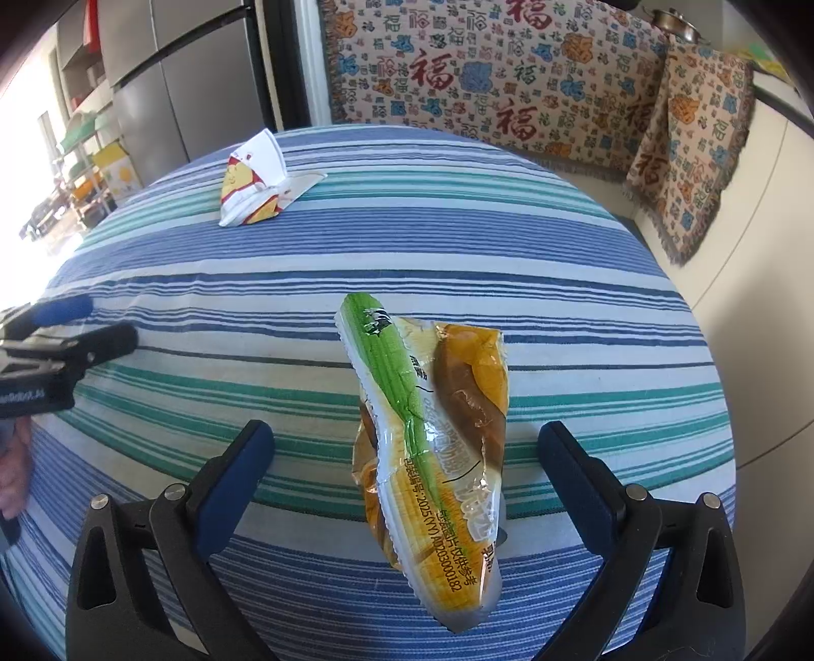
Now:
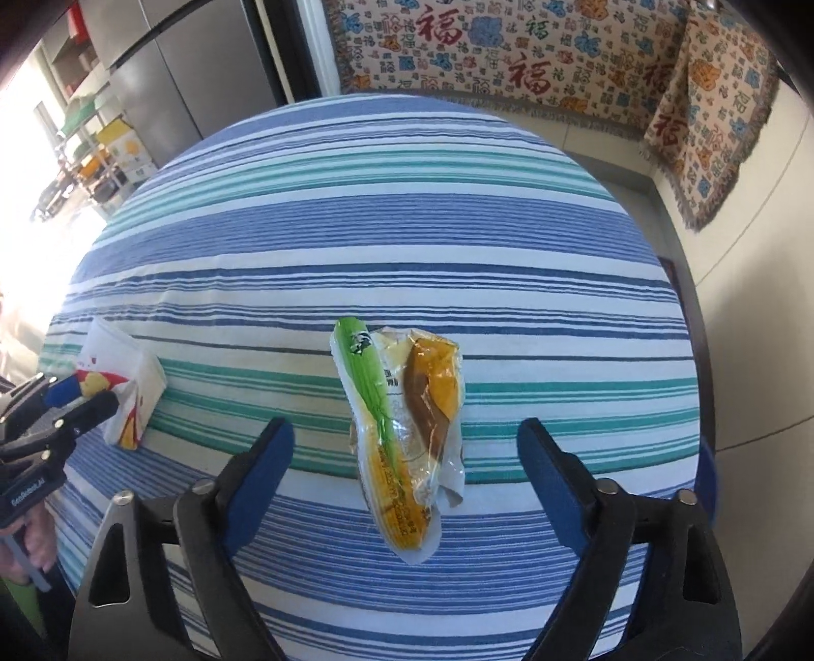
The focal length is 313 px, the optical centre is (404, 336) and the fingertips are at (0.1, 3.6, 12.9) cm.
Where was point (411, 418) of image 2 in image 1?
[449, 422]
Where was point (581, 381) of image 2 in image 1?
[617, 390]
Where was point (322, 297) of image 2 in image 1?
[316, 303]
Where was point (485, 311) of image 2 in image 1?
[506, 320]
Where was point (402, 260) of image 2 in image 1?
[408, 267]
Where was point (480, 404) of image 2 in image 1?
[512, 422]
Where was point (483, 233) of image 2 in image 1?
[494, 244]
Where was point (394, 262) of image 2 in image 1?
[399, 269]
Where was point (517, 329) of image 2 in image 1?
[542, 337]
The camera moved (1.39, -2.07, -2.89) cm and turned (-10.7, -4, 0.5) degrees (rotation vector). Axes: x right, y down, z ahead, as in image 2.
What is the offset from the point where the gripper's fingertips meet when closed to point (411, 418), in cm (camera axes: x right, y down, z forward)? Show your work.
Same point in image 1: (449, 422)
Lens distortion: small
With the camera's turn undone = (449, 422) rotated by (10.7, 4, -0.5) degrees = (470, 362)
Disparity in x = 470 - 411 = 59 px
Pixels from centre = 470 - 404 = 66 px
Depth = (focal length · move right - pixels from centre · move ahead) / disparity = (313 · 1.39 - 66 · (-2.89)) / 59 = (435.07 - (-190.74)) / 59 = 625.81 / 59 = 10.6 cm
Right of the camera = (x - centre x) · depth / focal length = (411 - 404) · 10.6 / 313 = 0.2 cm
Down from the camera = (y - centre y) · depth / focal length = (418 - 336) · 10.6 / 313 = 2.8 cm
Offset = (right, down, depth) - fingertips = (0.2, 2.8, 10.6) - (0.1, 3.6, 12.9) = (0.1, -0.8, -2.3) cm
Between the fingers? maybe
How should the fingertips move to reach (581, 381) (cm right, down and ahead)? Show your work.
Same point in image 1: (617, 390)
Lens distortion: too large to triangulate
Estimated depth ≈ 14.2 cm
Right of the camera ≈ 9.2 cm
Down from the camera ≈ 2.3 cm
Offset = (right, down, depth) - fingertips = (9.2, 2.3, 14.2) - (0.1, 3.6, 12.9) = (9.1, -1.3, 1.3) cm
Between the fingers? no
